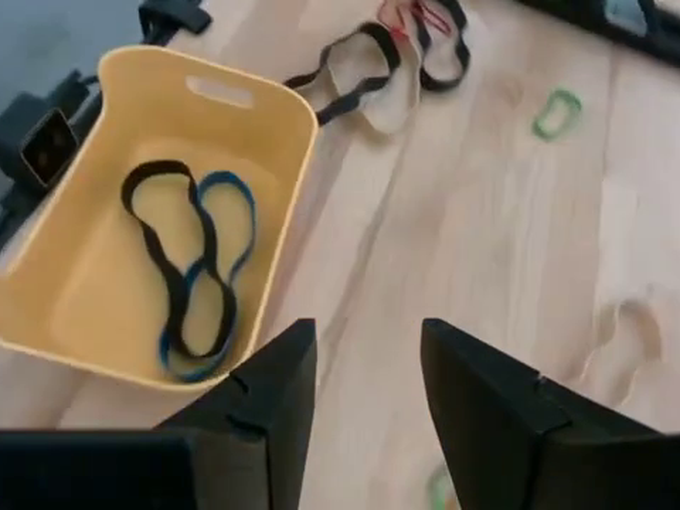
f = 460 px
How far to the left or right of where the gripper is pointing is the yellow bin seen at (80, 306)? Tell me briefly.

From here, 16.4 cm to the left.

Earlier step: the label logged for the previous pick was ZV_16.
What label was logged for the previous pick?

The label logged for the previous pick was ZV_16.

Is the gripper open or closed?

Open

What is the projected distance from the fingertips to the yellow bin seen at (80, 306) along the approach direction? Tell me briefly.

Approx. 16.1 cm.

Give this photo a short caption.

Sorting stretchy bands on a table

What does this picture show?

A black two-fingered gripper is above a pale wooden surface with loops of different colours scattered on it, next to a yellow bin holding a black loop and a blue one.

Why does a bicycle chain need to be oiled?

Oil reduces friction and wear between the chain's moving parts and helps keep rust away.

